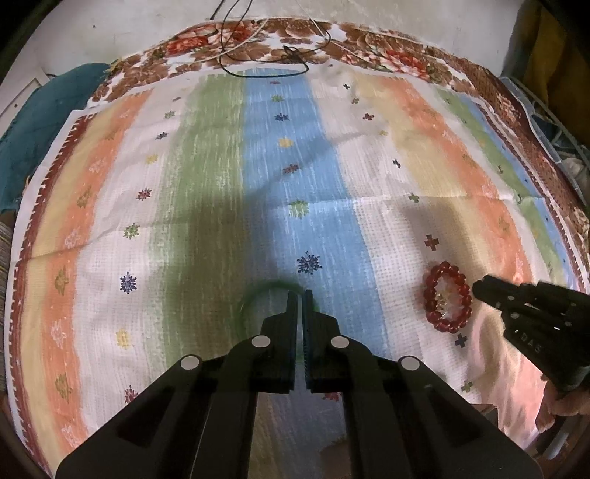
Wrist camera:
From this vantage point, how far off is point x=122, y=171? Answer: 24.4 cm
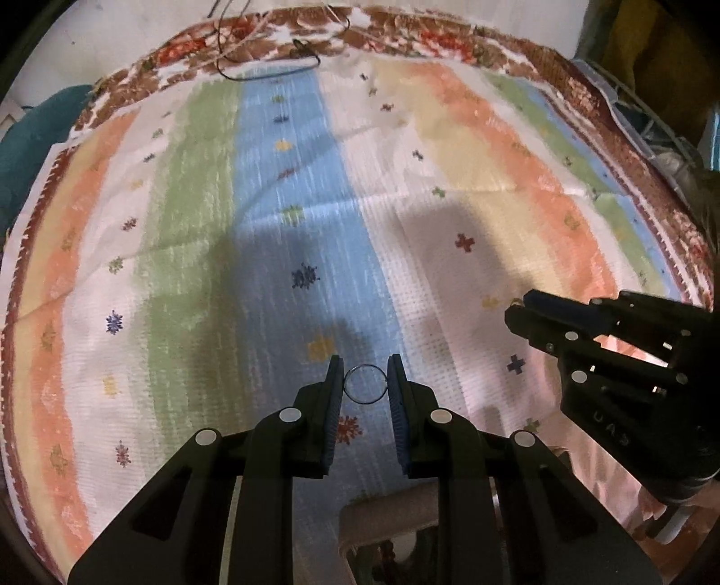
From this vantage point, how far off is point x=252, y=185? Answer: 24.3 cm
